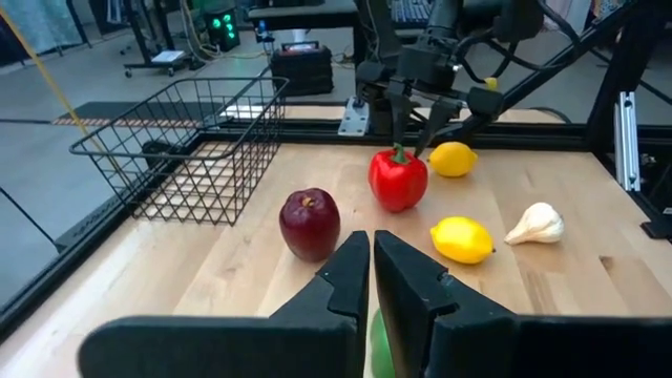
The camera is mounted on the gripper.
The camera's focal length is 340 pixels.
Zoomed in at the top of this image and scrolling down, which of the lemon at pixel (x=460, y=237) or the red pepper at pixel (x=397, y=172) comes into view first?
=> the red pepper
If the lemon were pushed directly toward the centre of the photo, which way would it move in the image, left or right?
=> left
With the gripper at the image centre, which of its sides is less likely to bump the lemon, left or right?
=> left
